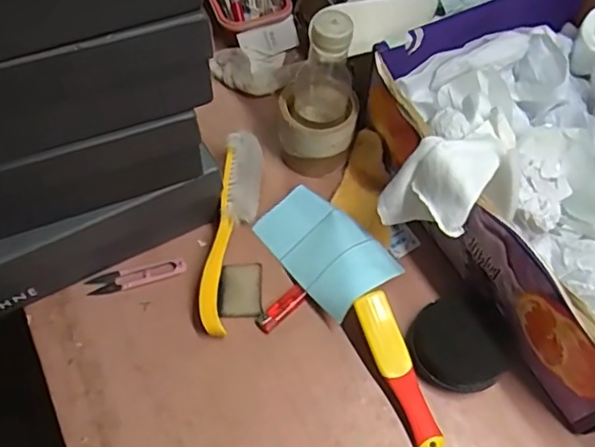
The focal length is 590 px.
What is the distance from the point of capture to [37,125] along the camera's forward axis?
0.449m

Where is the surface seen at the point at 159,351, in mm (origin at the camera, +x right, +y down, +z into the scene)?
(-137, 128, 582)

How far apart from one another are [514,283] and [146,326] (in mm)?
360

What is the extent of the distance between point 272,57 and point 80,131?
1.291ft

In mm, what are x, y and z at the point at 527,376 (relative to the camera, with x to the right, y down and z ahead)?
(228, 152, 580)

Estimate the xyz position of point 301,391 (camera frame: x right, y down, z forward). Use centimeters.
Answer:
(0.3, 16.3, 56.5)

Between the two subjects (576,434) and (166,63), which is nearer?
(166,63)

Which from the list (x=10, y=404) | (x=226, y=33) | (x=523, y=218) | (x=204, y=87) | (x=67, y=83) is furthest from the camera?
(x=10, y=404)

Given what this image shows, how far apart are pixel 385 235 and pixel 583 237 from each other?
0.646 feet

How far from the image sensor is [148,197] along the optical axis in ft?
1.876

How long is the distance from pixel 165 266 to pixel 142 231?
57mm

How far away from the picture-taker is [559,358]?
20.72 inches

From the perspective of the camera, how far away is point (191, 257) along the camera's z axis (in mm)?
640

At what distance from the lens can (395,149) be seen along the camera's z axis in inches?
25.41

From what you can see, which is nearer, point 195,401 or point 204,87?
point 204,87

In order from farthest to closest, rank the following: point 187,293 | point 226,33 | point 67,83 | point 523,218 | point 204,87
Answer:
point 226,33
point 187,293
point 523,218
point 204,87
point 67,83

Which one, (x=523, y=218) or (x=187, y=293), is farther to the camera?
(x=187, y=293)

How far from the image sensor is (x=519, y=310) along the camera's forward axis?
1.766 ft

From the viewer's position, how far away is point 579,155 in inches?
22.27

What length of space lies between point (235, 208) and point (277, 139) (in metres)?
0.114

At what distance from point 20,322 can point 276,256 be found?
93.5cm

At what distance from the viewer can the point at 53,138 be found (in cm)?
46.8

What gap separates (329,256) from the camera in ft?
2.017
